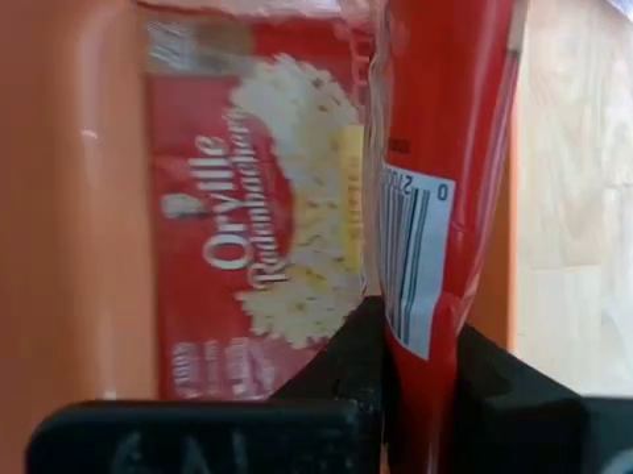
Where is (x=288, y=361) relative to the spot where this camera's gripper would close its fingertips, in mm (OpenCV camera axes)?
(-31, 33, 71)

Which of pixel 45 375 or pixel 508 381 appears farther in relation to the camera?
pixel 45 375

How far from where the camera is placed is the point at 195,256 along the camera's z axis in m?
0.173

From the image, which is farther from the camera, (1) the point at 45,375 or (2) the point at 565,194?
(2) the point at 565,194

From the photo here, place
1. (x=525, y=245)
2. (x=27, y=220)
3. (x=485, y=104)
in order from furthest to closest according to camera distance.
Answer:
(x=525, y=245) → (x=27, y=220) → (x=485, y=104)

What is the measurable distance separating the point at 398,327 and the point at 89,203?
161 mm

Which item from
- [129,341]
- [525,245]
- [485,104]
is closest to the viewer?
[485,104]

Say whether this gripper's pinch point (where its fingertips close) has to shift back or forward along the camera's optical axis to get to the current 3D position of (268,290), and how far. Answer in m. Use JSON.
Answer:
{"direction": "forward", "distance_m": 0.069}

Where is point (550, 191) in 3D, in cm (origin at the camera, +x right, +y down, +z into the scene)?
(13.0, -2.5, 22.6)

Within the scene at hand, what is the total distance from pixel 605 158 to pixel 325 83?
171mm

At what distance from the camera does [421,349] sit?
0.223 feet

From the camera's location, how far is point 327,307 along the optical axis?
17.9 cm

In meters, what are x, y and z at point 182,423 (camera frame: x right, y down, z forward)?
(-0.011, 0.015, 0.036)

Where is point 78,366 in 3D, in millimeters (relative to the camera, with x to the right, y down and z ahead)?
(-99, 54, 185)

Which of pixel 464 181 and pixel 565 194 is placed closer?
pixel 464 181

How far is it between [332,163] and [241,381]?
9.7cm

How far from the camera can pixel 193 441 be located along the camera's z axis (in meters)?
0.036

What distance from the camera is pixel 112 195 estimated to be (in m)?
0.185

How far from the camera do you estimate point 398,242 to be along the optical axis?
0.068 m

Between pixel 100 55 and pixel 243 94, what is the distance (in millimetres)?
62

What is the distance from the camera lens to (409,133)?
0.209 ft

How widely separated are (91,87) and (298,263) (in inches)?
4.39

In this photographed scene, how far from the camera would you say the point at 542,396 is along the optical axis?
0.055 meters

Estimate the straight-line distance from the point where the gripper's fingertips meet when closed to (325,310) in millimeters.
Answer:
74

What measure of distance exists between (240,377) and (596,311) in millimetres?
203

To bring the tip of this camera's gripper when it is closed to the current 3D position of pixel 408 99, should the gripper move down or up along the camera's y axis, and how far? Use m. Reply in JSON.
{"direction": "up", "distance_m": 0.040}

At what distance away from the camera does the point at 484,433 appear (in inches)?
2.14
